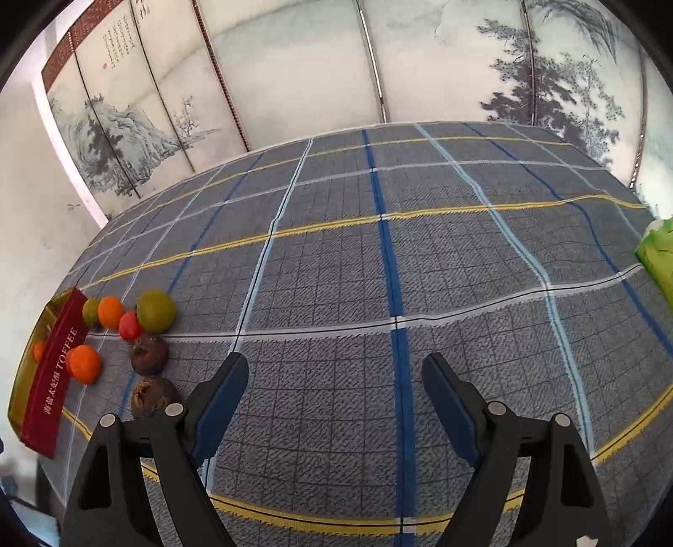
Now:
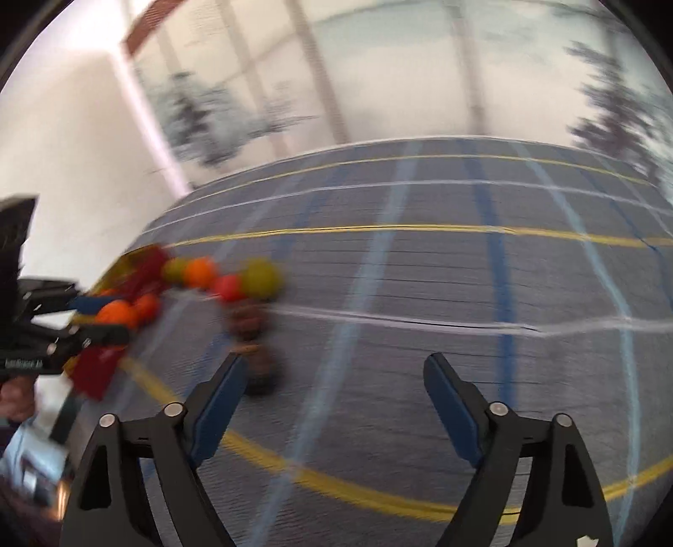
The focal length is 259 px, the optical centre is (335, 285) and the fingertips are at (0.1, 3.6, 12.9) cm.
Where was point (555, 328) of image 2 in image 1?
[457, 313]
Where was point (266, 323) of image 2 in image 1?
[165, 356]
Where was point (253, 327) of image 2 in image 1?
[152, 361]
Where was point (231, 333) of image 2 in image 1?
[135, 371]
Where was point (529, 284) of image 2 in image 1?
[425, 269]
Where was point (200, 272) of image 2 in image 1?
[108, 312]
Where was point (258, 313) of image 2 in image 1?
[153, 346]
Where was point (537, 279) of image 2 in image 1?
[434, 262]
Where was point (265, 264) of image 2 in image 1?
[160, 294]
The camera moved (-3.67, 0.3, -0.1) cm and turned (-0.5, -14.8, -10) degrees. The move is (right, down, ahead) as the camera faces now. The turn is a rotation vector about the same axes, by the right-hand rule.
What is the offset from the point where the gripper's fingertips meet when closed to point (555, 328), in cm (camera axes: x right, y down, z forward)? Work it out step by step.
Same point in image 1: (457, 313)
Lens distortion: too large to triangulate
Estimated depth ≈ 11.8 cm
Right of the camera ≈ 14.0 cm
Down from the camera ≈ 2.8 cm
From the fingertips = (right, down, depth) − fingertips = (14.0, 2.8, 11.8) − (0.1, 3.6, 12.9) = (13.9, -0.8, -1.1) cm
Between the fingers? no
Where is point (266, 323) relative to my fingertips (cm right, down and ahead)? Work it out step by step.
Same point in image 1: (165, 356)
Lens distortion: too large to triangulate
Estimated depth ≈ 19.1 cm
Right of the camera ≈ -5.3 cm
Down from the camera ≈ 2.9 cm
From the fingertips = (right, down, depth) − fingertips = (-5.3, 2.9, 19.1) − (0.1, 3.6, 12.9) = (-5.4, -0.7, 6.2) cm
Between the fingers? no
